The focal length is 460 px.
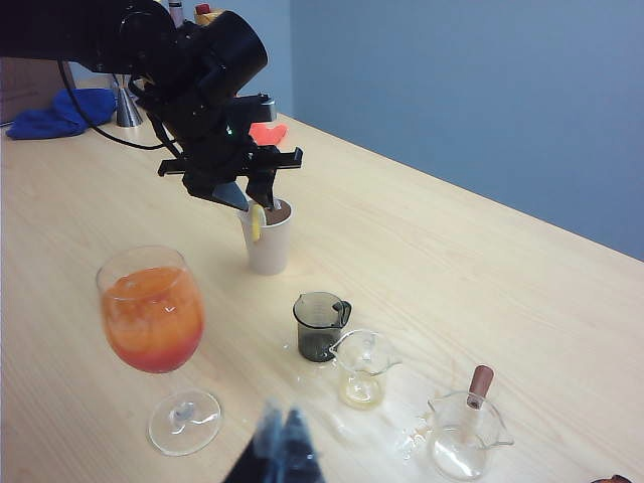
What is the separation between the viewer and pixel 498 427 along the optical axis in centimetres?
47.4

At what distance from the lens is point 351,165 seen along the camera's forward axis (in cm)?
94.7

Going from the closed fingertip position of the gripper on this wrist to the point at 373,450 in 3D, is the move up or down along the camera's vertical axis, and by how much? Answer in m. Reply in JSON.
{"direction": "down", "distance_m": 0.169}

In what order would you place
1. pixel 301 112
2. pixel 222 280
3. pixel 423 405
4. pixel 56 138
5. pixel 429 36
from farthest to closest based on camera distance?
pixel 301 112 > pixel 429 36 > pixel 56 138 > pixel 222 280 > pixel 423 405

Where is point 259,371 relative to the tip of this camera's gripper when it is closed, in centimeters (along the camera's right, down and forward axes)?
(-6.9, 11.3, 42.7)

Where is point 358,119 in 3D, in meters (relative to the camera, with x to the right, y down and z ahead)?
(0.144, -0.561, 2.126)

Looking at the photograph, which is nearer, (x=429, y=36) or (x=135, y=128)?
(x=135, y=128)

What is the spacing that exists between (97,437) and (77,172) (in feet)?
1.986

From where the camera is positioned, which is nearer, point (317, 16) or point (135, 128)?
point (135, 128)

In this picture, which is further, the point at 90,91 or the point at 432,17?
the point at 432,17

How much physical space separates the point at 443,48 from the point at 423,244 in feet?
4.003

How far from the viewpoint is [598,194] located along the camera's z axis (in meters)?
1.554

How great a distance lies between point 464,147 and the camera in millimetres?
1815

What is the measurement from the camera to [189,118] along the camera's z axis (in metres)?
0.418

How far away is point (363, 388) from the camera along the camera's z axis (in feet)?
1.658

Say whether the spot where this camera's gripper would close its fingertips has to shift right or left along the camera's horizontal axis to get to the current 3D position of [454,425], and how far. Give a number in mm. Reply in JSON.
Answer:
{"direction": "right", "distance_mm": 139}

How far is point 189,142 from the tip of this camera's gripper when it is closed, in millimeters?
396

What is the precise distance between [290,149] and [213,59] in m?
0.603

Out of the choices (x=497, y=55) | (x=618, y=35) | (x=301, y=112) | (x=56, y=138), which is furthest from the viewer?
(x=301, y=112)

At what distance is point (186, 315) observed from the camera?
1.202 ft

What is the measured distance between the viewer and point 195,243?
71.7 centimetres

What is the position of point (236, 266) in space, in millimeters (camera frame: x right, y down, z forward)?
(-134, 38, 673)

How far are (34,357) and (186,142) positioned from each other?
0.319m

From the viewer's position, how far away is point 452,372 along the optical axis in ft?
1.729

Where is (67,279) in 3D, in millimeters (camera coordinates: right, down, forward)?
(-363, 55, 644)

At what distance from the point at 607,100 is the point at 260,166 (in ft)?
4.406

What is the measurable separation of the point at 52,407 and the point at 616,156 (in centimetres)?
161.5
